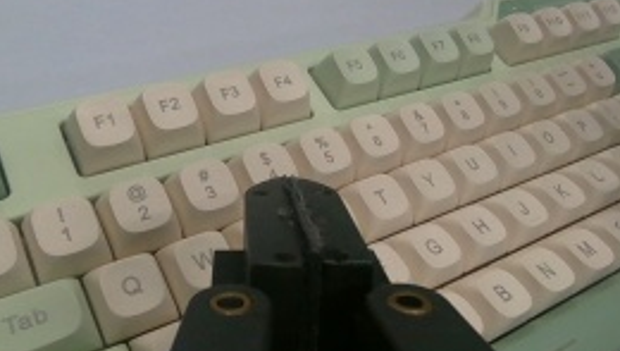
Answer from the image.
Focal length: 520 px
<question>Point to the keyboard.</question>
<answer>444,142</answer>
